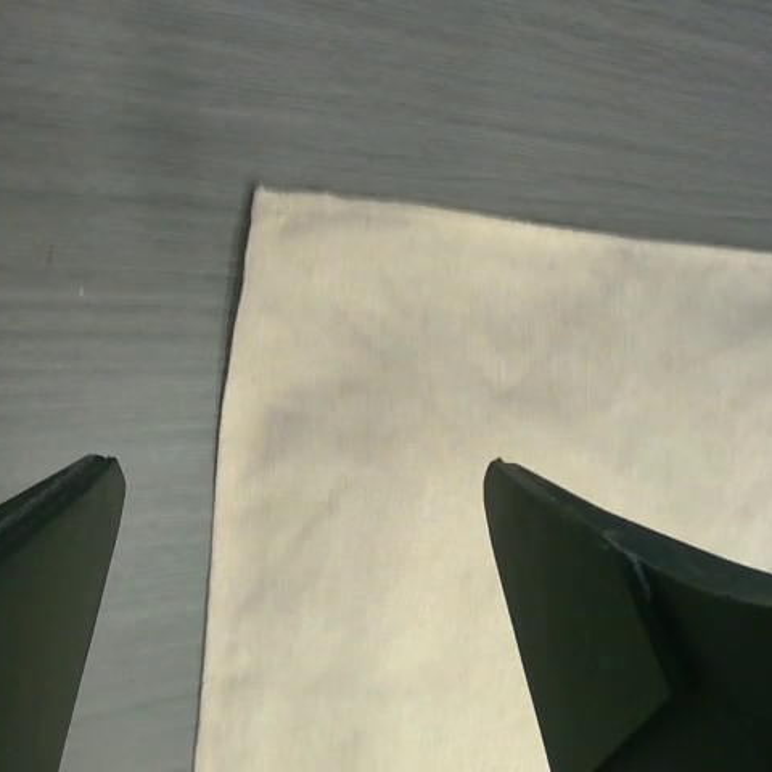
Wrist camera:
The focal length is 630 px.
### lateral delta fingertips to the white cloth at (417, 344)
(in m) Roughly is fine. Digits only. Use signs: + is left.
-0.05

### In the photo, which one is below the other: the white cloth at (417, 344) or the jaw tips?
the jaw tips

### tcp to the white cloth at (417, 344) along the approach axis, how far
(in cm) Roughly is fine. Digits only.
13

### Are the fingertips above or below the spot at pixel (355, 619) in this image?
above

